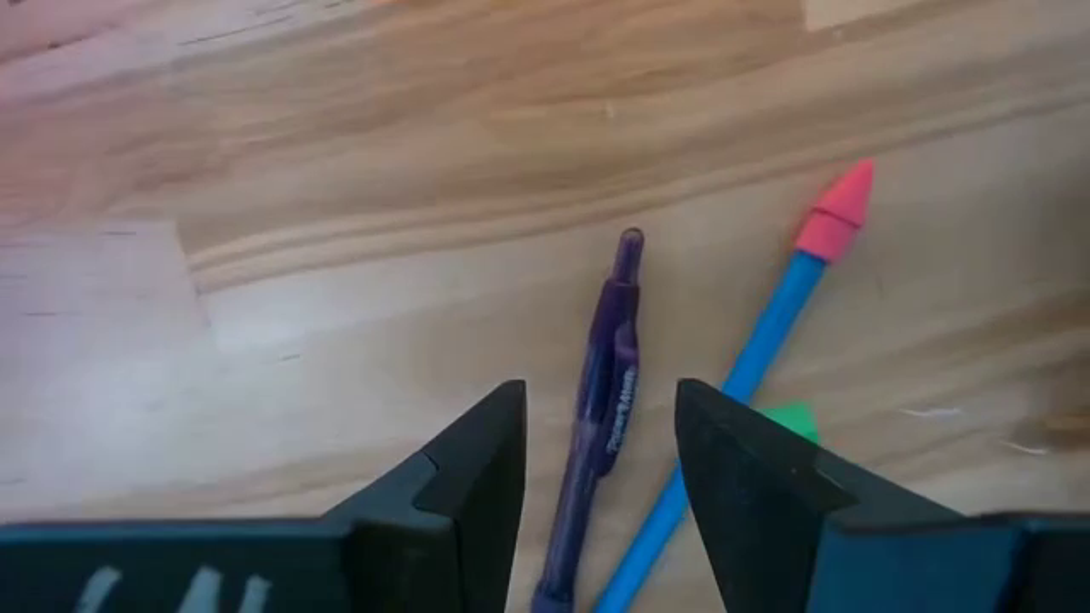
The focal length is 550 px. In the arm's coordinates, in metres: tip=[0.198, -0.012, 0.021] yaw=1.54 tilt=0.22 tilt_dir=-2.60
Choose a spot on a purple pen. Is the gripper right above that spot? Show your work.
Purple pen: at (608, 383)
Spot straight below the gripper: (614, 360)
Offset right in the picture ≈ -0.002 m
Offset up in the picture ≈ -0.007 m
Picture right, in the arm's axes = (cos(yaw), sin(yaw)) = (cos(1.54), sin(1.54)) = (0.031, 1.000)
Picture up, in the arm's axes = (-sin(yaw), cos(yaw)) = (-1.000, 0.031)
Move = offset right · picture right + offset up · picture up = -0.002 · (0.031, 1.000) + (-0.007) · (-1.000, 0.031) = (0.007, -0.002) m
Goal = tip + move = (0.198, -0.012) + (0.007, -0.002) = (0.205, -0.014) m
Distance to move = √(0.007² + (-0.002)²) = 0.007 m
Lined up (within 0.02 m)? 0.007 < 0.02, so yes
